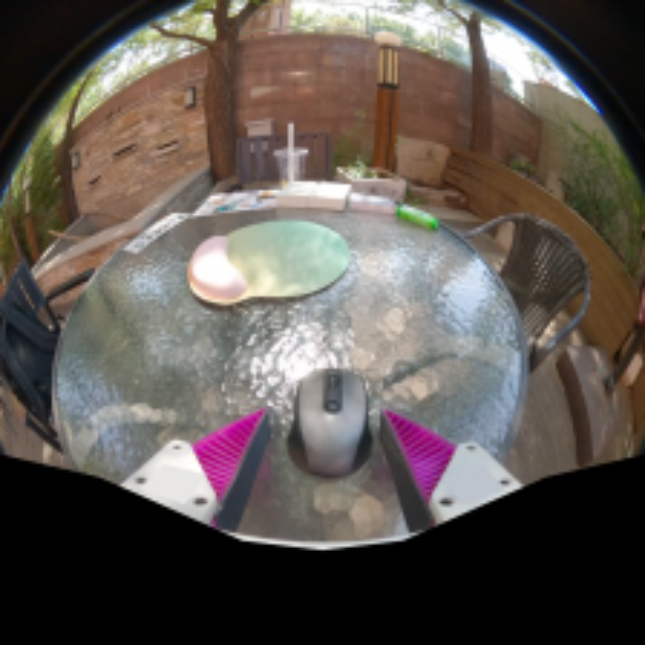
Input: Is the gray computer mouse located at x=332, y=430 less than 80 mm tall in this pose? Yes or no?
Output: Yes
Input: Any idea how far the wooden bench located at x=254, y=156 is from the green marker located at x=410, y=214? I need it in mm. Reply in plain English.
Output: The vector from the wooden bench located at x=254, y=156 to the green marker located at x=410, y=214 has a length of 1000 mm.
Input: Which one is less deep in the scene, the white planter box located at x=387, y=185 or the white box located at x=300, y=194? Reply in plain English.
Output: Of the white planter box located at x=387, y=185 and the white box located at x=300, y=194, the one in front from the camera's view is the white box.
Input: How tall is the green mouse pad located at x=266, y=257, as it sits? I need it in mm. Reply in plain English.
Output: The green mouse pad located at x=266, y=257 stands 23 mm high.
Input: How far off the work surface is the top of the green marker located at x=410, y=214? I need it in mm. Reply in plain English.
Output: The top of the green marker located at x=410, y=214 is 23 mm above the work surface.
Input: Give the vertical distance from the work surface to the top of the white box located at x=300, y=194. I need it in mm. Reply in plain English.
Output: Measured up from the work surface, the highest point of the white box located at x=300, y=194 is at 32 mm.
